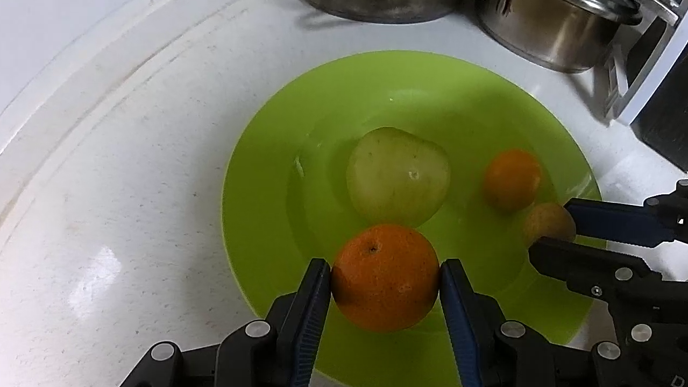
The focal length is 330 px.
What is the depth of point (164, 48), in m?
0.251
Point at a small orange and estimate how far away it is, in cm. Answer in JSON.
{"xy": [512, 178], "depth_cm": 16.4}
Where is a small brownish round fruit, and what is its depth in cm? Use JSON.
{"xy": [547, 222], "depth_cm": 13.6}
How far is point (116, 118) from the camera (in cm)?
20.1
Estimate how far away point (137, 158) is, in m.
0.184
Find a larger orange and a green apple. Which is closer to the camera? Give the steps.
Larger orange: at (383, 302), depth ≈ 10.5 cm
Green apple: at (397, 176), depth ≈ 14.1 cm
Compare the depths: 10.5 < 14.1
Answer: larger orange
